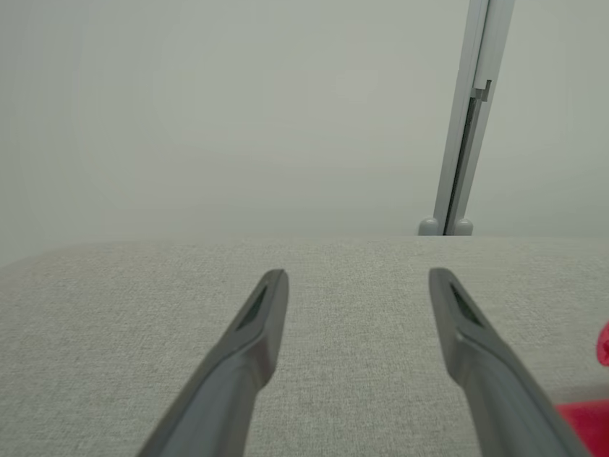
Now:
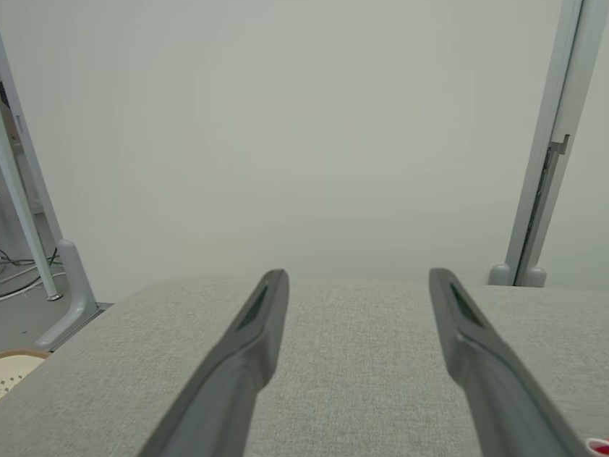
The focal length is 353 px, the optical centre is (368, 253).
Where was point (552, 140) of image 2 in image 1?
[474, 87]
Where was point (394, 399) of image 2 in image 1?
[286, 358]
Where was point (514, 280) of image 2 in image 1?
[444, 231]
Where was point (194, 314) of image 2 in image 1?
[65, 285]
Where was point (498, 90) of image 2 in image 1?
[417, 31]
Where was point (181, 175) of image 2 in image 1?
[66, 132]
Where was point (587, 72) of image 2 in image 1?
[506, 12]
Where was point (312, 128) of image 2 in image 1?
[217, 73]
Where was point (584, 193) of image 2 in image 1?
[506, 142]
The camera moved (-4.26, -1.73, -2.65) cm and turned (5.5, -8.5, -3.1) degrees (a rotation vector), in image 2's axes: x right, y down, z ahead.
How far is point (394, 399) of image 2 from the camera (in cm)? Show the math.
Match in image 1: (286, 358)
Lens distortion: small
With the camera's turn undone = (286, 358) rotated by (-5.5, 8.5, 3.1) degrees = (331, 390)
Shift in x = 331 - 394 = -63 px
Pixels from centre = 331 - 368 = -37 px
Depth = (focal length * move right - pixels from centre * move ahead) / shift = (353 * (-4.26) - (-37) * (-2.65)) / (-63) = (-1503.78 - 98.05) / (-63) = -1601.83 / (-63) = 25.4 cm
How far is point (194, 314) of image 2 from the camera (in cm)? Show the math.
Match in image 1: (65, 285)
Lens distortion: too large to triangulate
Estimated depth: about 35.8 cm
